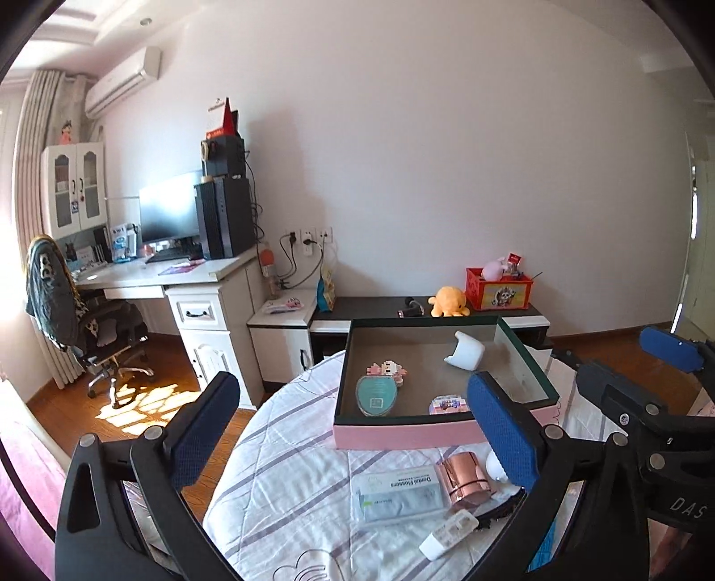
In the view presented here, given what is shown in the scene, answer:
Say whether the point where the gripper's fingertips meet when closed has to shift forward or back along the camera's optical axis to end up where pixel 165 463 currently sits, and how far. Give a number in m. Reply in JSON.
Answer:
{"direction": "back", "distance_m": 0.076}

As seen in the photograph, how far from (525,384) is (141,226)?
1963 millimetres

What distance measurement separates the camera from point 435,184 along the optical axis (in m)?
1.305

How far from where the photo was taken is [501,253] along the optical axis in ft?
4.586

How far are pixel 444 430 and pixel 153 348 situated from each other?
227.2cm

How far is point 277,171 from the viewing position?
1.342m

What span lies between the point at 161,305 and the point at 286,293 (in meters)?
1.147

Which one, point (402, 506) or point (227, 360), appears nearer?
point (402, 506)

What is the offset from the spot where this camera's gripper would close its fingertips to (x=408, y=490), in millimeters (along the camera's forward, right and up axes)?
(77, 54, -151)

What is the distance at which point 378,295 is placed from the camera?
5.075 ft

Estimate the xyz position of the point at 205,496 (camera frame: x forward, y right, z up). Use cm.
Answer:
(75.2, -57.6, -80.2)

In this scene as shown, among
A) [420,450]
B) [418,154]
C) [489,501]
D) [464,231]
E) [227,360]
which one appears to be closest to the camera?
[489,501]

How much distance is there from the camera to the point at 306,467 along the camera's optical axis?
0.266 meters

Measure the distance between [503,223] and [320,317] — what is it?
112.4 centimetres

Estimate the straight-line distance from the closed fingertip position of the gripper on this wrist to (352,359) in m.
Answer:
0.317

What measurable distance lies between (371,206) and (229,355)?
1.006 m

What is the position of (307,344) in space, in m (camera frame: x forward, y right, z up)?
(1.234, -0.200, -0.229)

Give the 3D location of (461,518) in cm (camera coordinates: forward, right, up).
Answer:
(18.9, 11.0, -22.4)

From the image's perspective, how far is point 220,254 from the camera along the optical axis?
1178mm

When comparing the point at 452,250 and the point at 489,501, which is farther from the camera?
the point at 452,250

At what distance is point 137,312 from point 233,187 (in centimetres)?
111.4

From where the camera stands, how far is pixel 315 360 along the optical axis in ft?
4.241

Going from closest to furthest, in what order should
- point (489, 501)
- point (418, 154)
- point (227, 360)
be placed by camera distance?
point (489, 501) < point (227, 360) < point (418, 154)

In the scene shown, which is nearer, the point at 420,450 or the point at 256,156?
the point at 420,450

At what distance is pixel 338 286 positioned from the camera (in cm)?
154.6

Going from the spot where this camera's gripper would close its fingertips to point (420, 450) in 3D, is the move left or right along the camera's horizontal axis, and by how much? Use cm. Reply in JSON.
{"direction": "right", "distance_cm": 8.4}

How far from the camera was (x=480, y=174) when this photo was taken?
1.260 m
